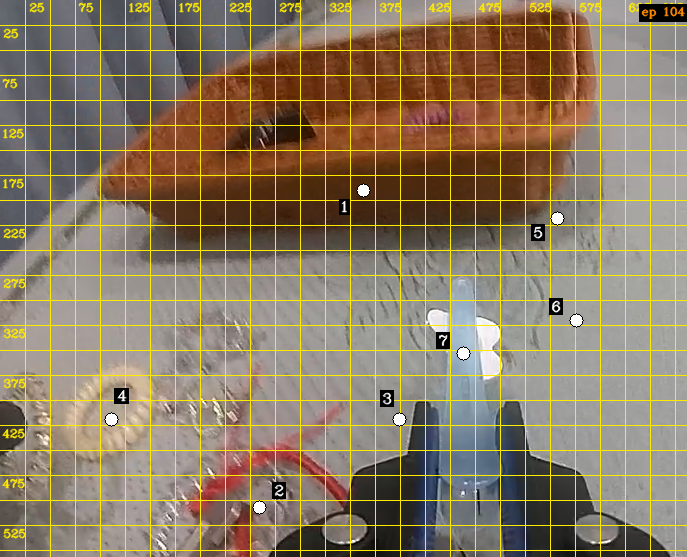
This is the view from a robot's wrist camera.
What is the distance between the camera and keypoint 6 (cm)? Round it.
20
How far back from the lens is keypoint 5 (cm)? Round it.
26
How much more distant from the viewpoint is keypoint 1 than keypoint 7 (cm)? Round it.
12
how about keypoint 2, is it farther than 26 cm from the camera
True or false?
false
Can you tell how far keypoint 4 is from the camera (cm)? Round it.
25
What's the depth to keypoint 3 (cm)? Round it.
19
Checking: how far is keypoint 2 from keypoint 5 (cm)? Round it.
19
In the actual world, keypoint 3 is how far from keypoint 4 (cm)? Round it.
15
